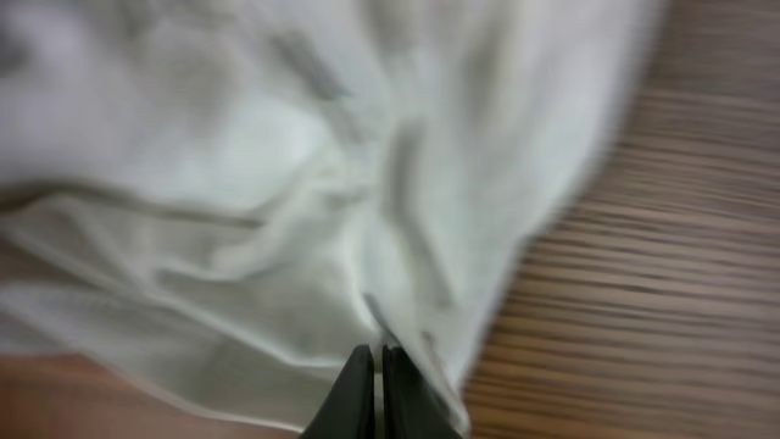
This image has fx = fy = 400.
do i go right to grab the white cloth near 288,159?
A. Yes B. No
Answer:
B
How deep is the white cloth near 288,159 relative to the fingertips, in the gripper's pointing direction?
A. 7.4 centimeters B. 3.0 centimeters C. 4.7 centimeters D. 11.6 centimeters
Answer:
C
In the gripper's frame of reference, is the white cloth near 288,159 up or down from the jaws' axis, and how much?
A. down: 3.7 centimeters B. up: 3.7 centimeters
Answer:
B
